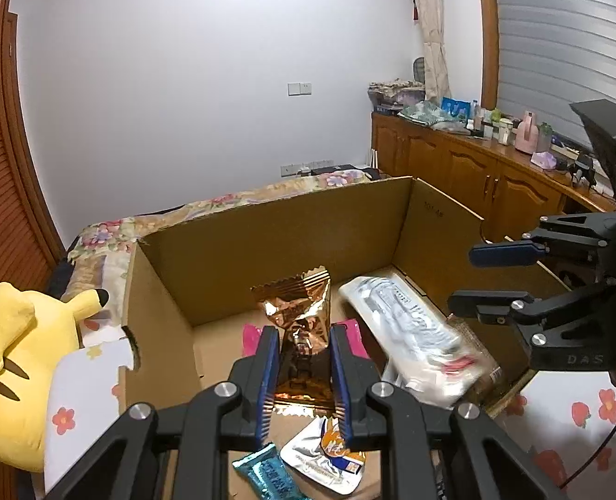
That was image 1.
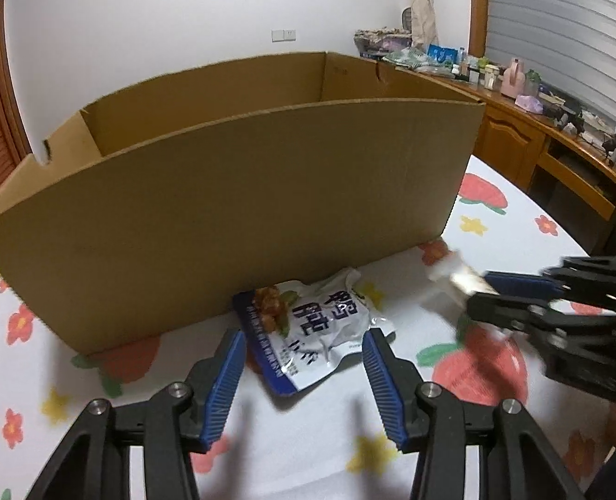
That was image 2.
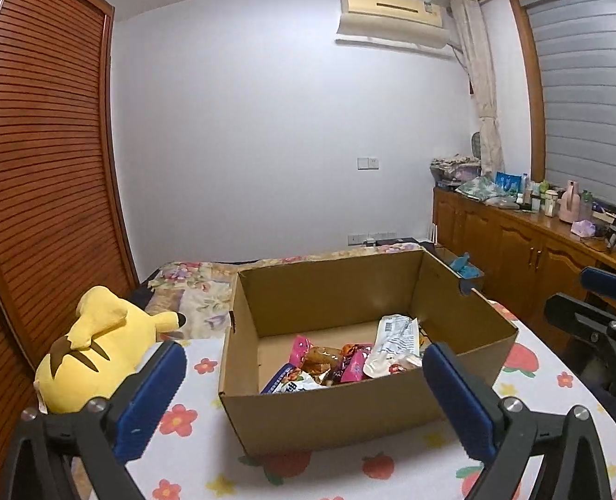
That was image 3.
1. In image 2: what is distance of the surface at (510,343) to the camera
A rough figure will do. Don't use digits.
Fifteen centimetres.
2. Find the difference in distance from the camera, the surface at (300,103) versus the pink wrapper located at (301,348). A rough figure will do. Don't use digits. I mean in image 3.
One hundred forty-six centimetres.
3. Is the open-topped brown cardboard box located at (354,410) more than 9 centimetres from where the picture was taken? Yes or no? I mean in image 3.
Yes.
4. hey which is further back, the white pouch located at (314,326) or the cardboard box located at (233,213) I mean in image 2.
The white pouch.
